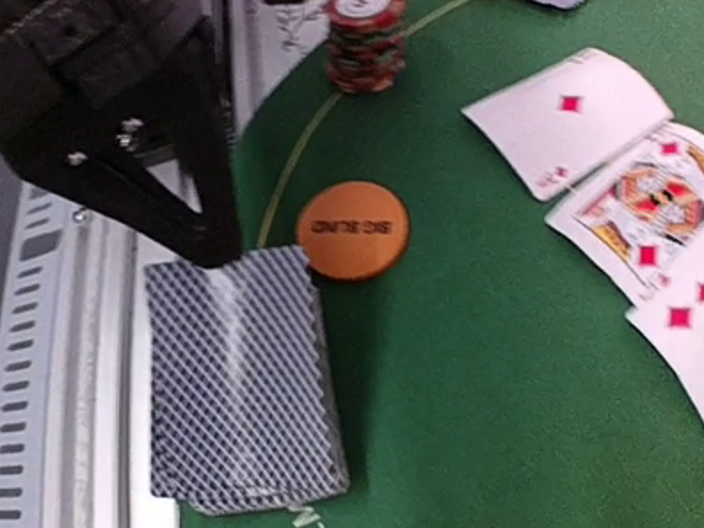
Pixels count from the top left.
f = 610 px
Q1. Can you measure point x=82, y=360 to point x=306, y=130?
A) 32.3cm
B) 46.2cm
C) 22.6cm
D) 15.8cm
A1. D)

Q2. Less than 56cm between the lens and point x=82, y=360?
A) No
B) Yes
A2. B)

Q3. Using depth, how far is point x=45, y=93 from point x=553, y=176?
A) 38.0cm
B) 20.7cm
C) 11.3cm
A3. B)

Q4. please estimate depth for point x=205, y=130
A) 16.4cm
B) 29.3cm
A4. A)

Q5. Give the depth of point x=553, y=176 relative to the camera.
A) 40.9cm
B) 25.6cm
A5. B)

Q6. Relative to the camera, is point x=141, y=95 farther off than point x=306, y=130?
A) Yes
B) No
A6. B)

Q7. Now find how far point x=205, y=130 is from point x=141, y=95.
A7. 2.2cm

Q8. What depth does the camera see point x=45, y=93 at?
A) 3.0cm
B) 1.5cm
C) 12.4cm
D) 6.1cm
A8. C)

